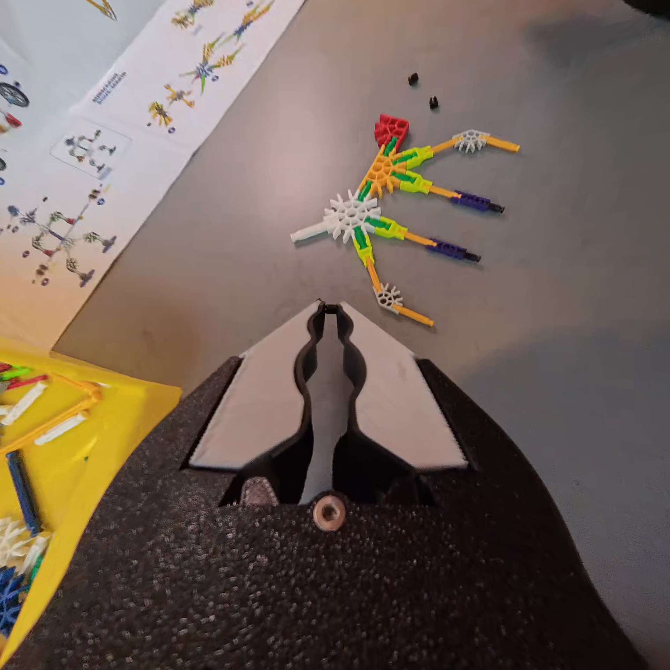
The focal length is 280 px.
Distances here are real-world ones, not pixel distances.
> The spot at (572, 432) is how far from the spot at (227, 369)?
17 cm
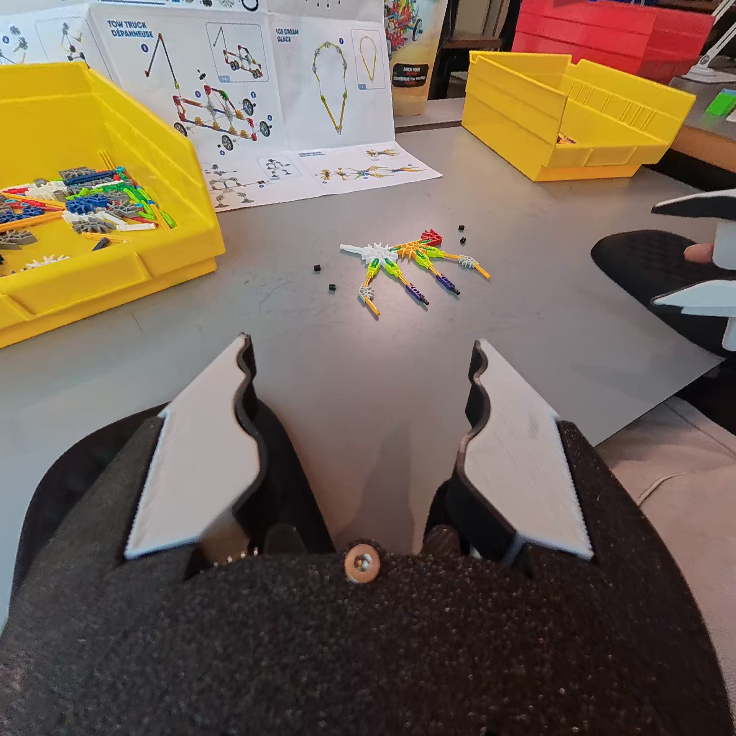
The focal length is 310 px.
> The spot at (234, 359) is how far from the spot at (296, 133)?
51 cm
